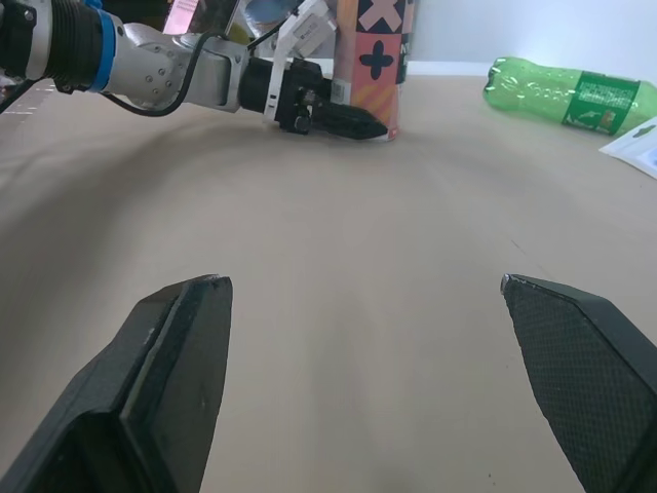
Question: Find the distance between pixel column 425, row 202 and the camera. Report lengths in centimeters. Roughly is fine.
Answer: 29 cm

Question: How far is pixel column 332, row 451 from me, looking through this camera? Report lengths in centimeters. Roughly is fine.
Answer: 14 cm

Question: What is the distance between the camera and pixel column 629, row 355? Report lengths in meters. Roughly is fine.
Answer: 0.06 m

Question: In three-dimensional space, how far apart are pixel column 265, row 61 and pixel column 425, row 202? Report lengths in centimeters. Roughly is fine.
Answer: 21 cm

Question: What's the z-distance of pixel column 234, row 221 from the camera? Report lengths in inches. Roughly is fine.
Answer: 10 in

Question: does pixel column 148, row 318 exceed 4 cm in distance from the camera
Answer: Yes

